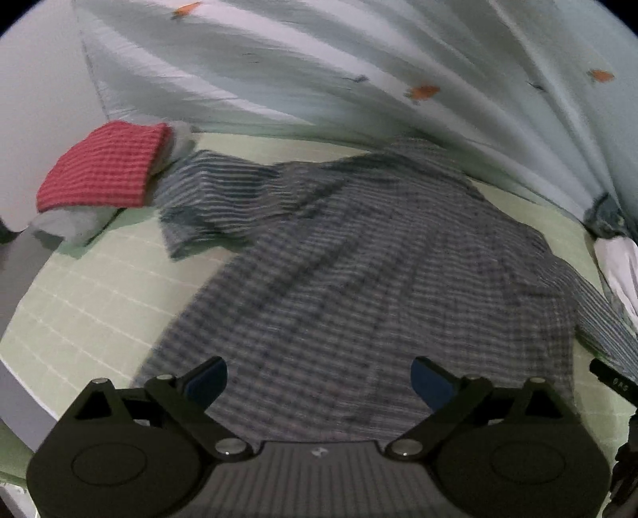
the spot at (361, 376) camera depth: 286 millimeters
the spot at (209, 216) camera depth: 350 millimeters
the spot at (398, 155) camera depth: 471 millimeters
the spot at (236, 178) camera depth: 365 millimeters
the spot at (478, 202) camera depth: 451 millimeters
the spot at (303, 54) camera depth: 411 millimeters
